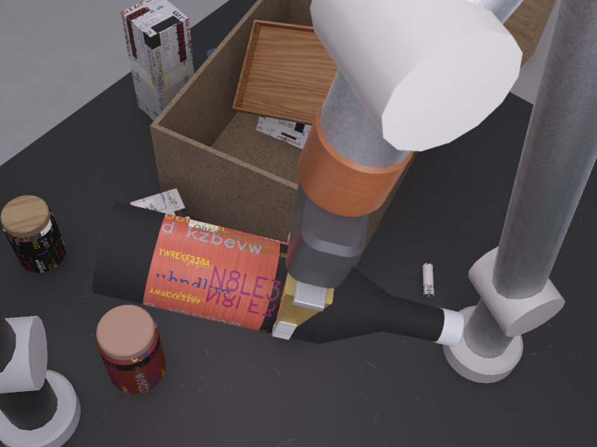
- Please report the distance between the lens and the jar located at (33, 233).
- 92.7 centimeters.
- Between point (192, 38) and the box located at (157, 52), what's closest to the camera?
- The box located at (157, 52).
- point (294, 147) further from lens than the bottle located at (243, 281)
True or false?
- True.
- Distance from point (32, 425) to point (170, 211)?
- 31.7 centimeters.
